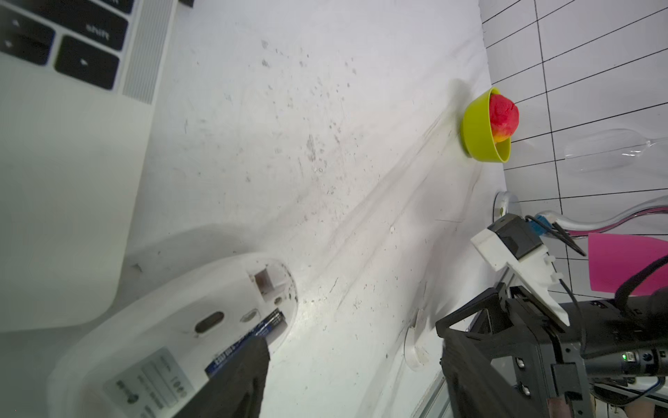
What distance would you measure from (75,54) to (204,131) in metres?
0.05

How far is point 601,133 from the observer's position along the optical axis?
0.48 meters

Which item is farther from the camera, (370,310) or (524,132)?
(524,132)

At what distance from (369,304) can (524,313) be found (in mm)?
154

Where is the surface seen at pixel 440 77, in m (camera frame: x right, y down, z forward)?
(0.150, -0.190, 0.359)

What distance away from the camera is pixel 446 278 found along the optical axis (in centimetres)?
33.2

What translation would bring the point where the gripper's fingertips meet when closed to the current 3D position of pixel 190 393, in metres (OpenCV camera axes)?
(-0.067, 0.025, 0.008)

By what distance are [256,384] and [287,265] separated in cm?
8.2

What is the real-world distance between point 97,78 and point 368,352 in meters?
0.25

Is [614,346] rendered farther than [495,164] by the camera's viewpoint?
No

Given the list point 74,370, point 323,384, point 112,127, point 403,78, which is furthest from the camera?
point 403,78

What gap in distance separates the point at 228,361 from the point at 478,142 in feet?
1.34

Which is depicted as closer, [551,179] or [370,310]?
[370,310]

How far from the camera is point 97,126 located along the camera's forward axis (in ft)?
0.34

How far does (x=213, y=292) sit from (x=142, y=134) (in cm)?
8.0

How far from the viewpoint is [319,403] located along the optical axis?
17.7 centimetres

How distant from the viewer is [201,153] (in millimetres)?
132

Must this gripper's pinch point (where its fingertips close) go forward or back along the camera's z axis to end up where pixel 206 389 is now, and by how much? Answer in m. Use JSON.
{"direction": "back", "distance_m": 0.030}

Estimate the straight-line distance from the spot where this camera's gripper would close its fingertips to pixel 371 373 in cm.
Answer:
15.5

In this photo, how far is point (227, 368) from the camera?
7.3 cm

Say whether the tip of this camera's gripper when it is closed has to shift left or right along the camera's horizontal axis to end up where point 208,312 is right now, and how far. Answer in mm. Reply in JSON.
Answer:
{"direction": "left", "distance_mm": 61}

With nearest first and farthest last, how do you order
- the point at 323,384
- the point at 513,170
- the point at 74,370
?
the point at 74,370 < the point at 323,384 < the point at 513,170

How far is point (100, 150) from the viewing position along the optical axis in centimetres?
10.4

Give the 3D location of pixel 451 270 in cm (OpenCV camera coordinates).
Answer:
(15.9, 8.3, 34.4)

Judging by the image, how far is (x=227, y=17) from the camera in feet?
0.48

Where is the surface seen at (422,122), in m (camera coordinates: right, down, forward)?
(0.106, -0.108, 0.312)

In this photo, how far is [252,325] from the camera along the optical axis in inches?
4.68
